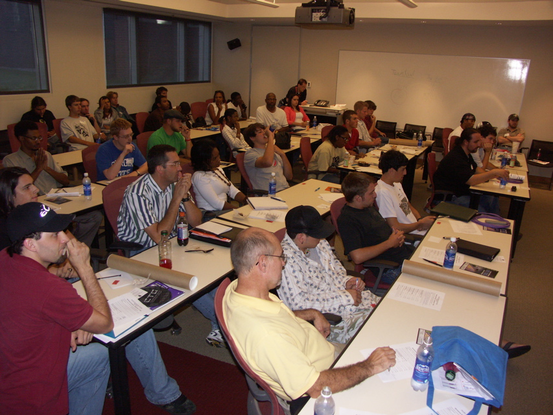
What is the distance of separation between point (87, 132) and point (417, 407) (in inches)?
263

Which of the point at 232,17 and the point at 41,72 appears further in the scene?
the point at 232,17

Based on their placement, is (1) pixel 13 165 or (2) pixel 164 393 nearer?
(2) pixel 164 393

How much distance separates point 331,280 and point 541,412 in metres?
1.64

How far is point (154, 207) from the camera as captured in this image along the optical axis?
10.8 feet

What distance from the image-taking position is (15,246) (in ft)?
6.08

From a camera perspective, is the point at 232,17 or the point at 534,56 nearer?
the point at 534,56

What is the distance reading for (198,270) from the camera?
276 cm

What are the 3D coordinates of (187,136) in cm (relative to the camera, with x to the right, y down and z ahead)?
(-139, -110, 654)

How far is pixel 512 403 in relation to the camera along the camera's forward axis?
2.85m

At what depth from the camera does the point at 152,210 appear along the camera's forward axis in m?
3.27

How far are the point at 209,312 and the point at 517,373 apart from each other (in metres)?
2.36

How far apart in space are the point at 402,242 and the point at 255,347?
7.01 feet

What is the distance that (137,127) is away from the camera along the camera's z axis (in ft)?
28.3

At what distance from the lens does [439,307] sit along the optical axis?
8.15ft

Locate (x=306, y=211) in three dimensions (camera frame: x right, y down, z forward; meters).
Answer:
(0.18, 0.02, 2.59)

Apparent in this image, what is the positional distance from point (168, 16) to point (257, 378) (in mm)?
10539

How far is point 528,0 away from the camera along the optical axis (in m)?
7.39

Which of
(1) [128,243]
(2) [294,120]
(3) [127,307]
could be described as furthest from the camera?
(2) [294,120]

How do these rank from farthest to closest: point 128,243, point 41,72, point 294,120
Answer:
point 294,120 → point 41,72 → point 128,243

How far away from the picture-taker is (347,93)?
1080 cm

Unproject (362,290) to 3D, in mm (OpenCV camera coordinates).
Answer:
(610, 590, 2975)

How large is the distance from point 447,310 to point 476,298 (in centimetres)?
27
